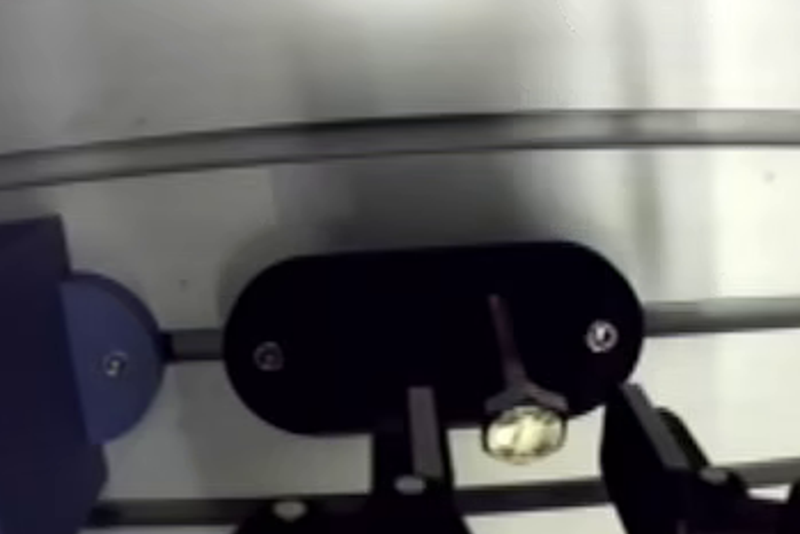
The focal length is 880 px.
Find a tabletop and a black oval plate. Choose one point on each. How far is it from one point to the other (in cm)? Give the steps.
Tabletop: at (551, 58), depth ≈ 19.8 cm
Black oval plate: at (342, 331), depth ≈ 21.2 cm
Offset across the image ≈ 8.1 cm
Depth offset = 21.2 - 19.8 = 1.4 cm
Straight-line distance = √(offset across the image² + depth offset²) = √(8.1² + 1.4²) = 8.2 cm
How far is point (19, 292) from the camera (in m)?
0.183
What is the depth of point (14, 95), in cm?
20.1
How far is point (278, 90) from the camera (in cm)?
20.2
